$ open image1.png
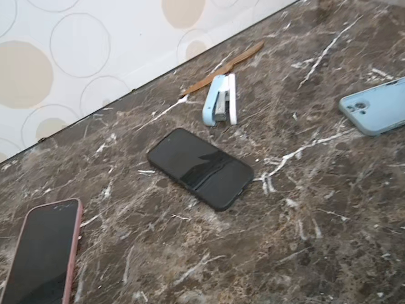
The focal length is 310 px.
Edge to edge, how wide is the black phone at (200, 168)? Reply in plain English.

The black phone at (200, 168) is roughly 0.074 meters across.

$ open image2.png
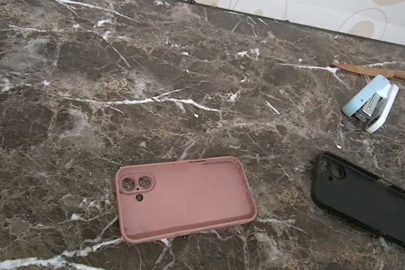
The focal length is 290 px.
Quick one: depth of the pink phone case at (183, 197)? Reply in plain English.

The pink phone case at (183, 197) appears at a camera distance of 0.310 meters.

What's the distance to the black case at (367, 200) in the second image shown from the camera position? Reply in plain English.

The range from the camera to the black case at (367, 200) in the second image shown is 0.359 meters.

